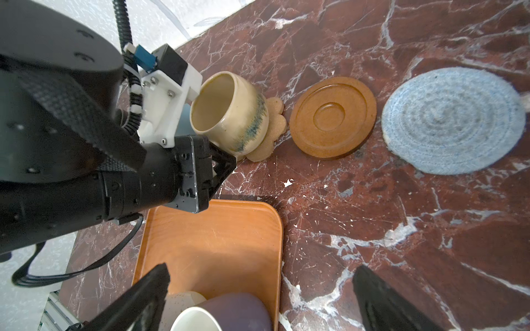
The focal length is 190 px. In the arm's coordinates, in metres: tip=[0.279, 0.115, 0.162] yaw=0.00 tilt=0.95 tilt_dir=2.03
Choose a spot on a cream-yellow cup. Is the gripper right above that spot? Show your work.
Cream-yellow cup: pixel (229, 115)
Spot straight below the gripper: (325, 253)
Gap right in the image ≈ -0.068 m
Gap up in the image ≈ 0.142 m
Image right, in the arm's axes = (cos(yaw), sin(yaw)) = (cos(0.00), sin(0.00)) = (1.000, 0.000)
Image up, in the arm's axes = (-sin(yaw), cos(yaw)) = (0.000, 1.000)
Move = gap right × image right + gap up × image up = -0.068 × (1.000, 0.000) + 0.142 × (0.000, 1.000) = (-0.068, 0.142) m
Target = tip + move = (0.279, 0.115) + (-0.068, 0.142) = (0.211, 0.257) m
Length of the move = √((-0.068)² + 0.142²) = 0.157 m
Lined up (within 0.02 m)? 0.157 ≥ 0.02, so no
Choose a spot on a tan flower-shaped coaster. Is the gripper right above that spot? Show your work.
Tan flower-shaped coaster: pixel (275, 134)
Spot straight below the gripper: (325, 253)
Gap right in the image ≈ -0.054 m
Gap up in the image ≈ 0.158 m
Image right, in the arm's axes = (cos(yaw), sin(yaw)) = (cos(0.00), sin(0.00)) = (1.000, 0.000)
Image up, in the arm's axes = (-sin(yaw), cos(yaw)) = (0.000, 1.000)
Move = gap right × image right + gap up × image up = -0.054 × (1.000, 0.000) + 0.158 × (0.000, 1.000) = (-0.054, 0.158) m
Target = tip + move = (0.279, 0.115) + (-0.054, 0.158) = (0.225, 0.273) m
Length of the move = √((-0.054)² + 0.158²) = 0.167 m
Lined up (within 0.02 m)? 0.167 ≥ 0.02, so no
